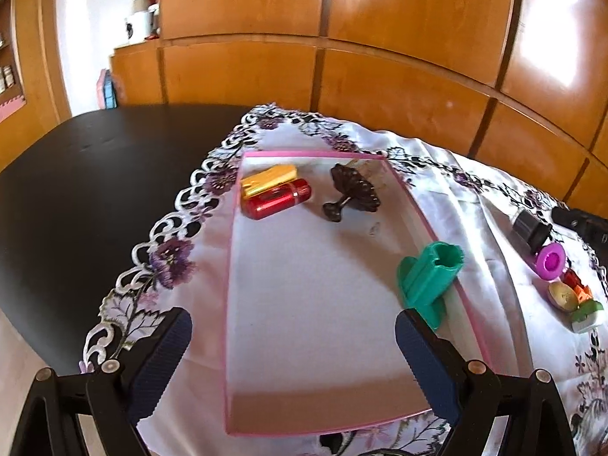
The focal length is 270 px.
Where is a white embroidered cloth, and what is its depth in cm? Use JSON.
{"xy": [467, 201], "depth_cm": 33.4}
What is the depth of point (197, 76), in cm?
50.5
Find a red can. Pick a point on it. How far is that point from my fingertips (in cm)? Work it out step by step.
Where the fingertips would meet: at (292, 303), depth ≈ 13.1 cm
Red can: at (286, 195), depth ≈ 26.4 cm
Ahead = object depth - fingertip depth = 26.4 - 13.1 = 13.3 cm
Right of the fingertips ≈ -0.6 cm
Down from the fingertips ≈ -7.2 cm
Distance = sqrt(ahead^2 + right^2 + down^2) = sqrt(13.3^2 + (-0.6)^2 + (-7.2)^2) = 15.1 cm
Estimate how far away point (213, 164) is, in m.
0.343
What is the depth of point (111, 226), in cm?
25.4
